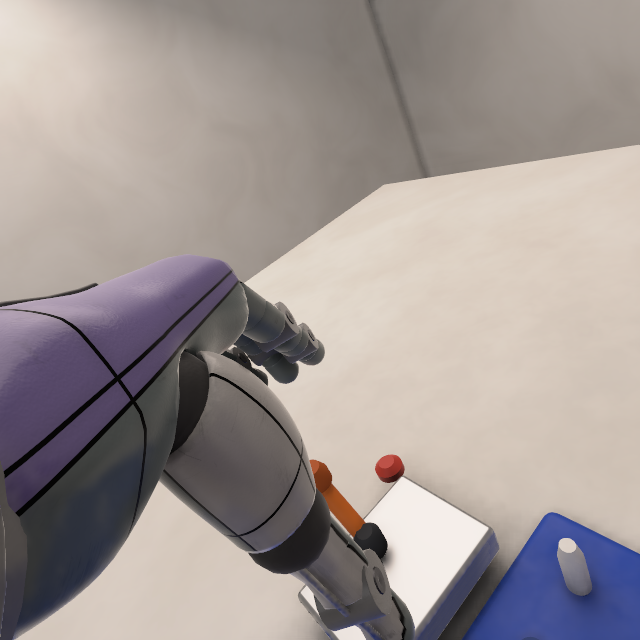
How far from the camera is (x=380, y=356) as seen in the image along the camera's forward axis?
0.665m

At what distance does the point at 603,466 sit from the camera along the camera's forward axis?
382mm

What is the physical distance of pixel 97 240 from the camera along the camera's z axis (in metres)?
1.754

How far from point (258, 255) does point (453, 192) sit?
1.217 m

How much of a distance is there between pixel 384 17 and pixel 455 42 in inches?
17.63

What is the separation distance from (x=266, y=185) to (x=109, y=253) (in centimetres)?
79.3

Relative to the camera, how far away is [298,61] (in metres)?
2.141

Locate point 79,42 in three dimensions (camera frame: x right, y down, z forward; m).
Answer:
(-0.893, -1.031, 1.627)

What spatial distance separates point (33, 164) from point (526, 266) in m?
1.715

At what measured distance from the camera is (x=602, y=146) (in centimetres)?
192.2

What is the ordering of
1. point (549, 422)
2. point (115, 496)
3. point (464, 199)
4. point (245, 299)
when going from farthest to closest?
point (464, 199)
point (549, 422)
point (245, 299)
point (115, 496)

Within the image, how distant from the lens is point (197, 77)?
188.3cm

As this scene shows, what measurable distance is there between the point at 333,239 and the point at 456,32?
1.545 metres

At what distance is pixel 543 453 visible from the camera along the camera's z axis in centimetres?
41.7

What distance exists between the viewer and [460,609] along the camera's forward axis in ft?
1.109

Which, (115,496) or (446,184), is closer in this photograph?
(115,496)

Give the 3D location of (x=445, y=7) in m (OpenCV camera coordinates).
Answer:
(0.589, -1.466, 2.055)

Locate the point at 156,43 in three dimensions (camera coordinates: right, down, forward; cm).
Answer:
(-66.2, -112.0, 177.4)

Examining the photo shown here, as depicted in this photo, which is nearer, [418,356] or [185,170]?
[418,356]

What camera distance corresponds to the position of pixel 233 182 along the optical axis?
2.041 metres

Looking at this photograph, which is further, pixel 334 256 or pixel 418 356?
pixel 334 256

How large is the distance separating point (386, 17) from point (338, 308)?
215.0cm

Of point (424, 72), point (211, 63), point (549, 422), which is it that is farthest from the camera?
point (424, 72)
